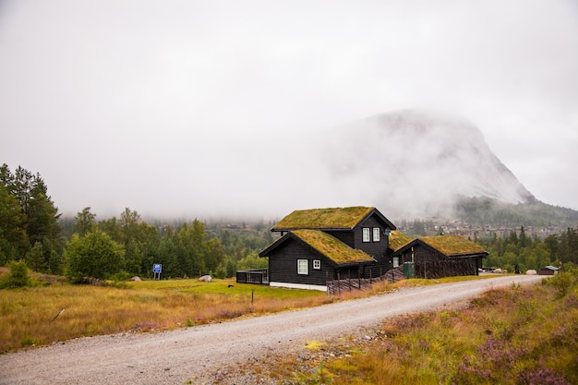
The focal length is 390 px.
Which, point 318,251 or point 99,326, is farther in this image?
point 318,251

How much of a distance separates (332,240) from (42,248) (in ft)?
178

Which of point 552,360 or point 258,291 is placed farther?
point 258,291

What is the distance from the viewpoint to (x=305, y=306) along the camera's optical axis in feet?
73.0

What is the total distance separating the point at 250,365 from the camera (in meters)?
11.3

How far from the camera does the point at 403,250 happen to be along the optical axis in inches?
1863

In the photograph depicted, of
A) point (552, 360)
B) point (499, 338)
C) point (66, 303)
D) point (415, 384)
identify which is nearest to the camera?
point (552, 360)

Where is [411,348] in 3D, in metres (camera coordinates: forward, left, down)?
(13.65, -4.26, 5.43)

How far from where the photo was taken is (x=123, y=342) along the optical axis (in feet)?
46.7

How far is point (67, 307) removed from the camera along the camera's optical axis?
23359 millimetres

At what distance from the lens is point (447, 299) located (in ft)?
76.9

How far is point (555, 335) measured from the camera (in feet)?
34.1

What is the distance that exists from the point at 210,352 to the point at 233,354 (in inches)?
34.4

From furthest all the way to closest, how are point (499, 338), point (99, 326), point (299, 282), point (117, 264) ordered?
1. point (117, 264)
2. point (299, 282)
3. point (99, 326)
4. point (499, 338)

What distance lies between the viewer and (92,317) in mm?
19469

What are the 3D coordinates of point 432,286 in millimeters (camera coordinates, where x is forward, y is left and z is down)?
(31219, -11430, 7497)

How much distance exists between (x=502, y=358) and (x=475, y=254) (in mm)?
45275

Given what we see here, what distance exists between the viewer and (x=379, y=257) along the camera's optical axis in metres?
43.7

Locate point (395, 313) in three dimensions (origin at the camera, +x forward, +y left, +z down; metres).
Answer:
(19.22, -5.23, 5.93)

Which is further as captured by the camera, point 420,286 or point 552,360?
point 420,286

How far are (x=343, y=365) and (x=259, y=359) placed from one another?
255cm

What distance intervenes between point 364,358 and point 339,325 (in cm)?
419

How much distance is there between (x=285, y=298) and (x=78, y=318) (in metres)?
14.8
